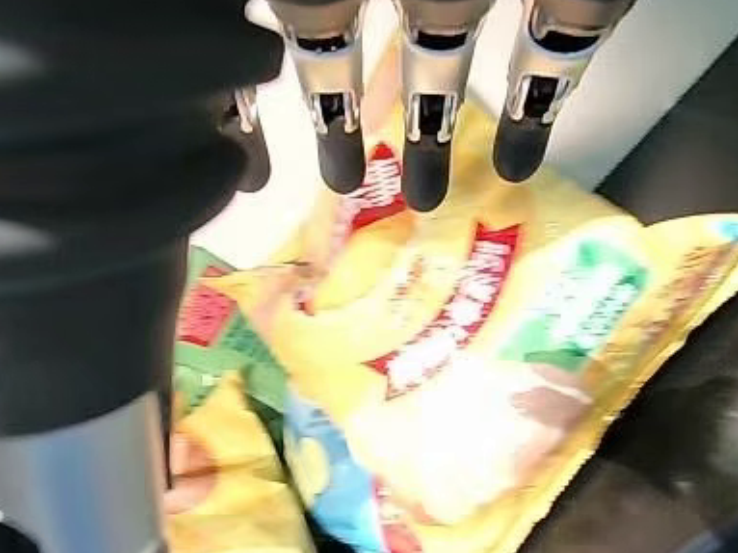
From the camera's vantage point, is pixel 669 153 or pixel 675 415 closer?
pixel 675 415

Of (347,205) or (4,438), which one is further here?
(347,205)

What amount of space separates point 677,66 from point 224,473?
403 millimetres

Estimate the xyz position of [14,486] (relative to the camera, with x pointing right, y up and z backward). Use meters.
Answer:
(-0.038, -0.022, -0.061)

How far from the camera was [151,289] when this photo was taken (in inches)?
2.43

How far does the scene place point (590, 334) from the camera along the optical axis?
9.72 inches

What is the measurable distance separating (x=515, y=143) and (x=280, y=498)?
25.9 centimetres

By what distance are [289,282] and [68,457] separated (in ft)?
0.823

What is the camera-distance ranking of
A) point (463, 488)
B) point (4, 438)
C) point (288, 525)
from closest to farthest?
point (4, 438) < point (463, 488) < point (288, 525)

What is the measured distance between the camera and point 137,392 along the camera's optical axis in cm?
6.4

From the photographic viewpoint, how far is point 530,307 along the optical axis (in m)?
0.251

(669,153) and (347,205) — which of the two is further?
(669,153)

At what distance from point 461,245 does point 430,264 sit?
0.015 metres

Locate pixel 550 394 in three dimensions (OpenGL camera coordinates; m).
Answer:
(0.072, -0.047, -0.244)

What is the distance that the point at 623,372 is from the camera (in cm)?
24.5

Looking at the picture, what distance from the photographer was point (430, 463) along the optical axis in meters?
0.248

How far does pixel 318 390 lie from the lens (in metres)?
0.283

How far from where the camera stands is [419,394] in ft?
0.841

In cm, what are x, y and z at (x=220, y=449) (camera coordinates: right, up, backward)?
(-8.9, -10.4, -35.4)

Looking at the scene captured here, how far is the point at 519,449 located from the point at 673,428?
0.203 ft

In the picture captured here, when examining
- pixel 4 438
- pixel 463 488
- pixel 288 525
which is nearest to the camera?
pixel 4 438

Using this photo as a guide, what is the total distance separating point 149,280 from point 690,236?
256 millimetres

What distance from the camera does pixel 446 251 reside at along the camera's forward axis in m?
0.267
